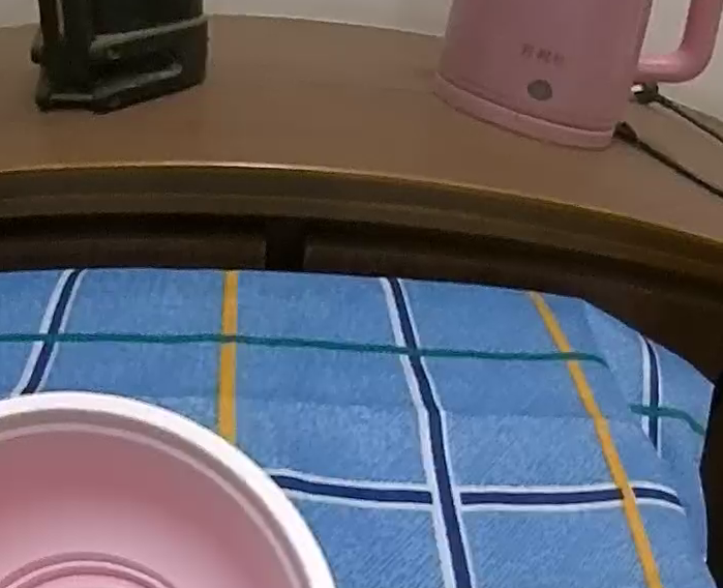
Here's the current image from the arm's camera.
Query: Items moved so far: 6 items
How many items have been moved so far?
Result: 6 items have been moved so far.
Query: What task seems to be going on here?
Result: A round pink container with a white rim seems to be being held or moved over a cloth-covered surface.
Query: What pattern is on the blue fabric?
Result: Plaid of crossing stripes
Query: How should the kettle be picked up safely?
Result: Grip it by its handle
Query: Next, the distance between the pink bowl at (107, 503) and the wooden sideboard at (313, 151). Answer in centimetres.
Result: About 23.1 centimetres, straight-line.
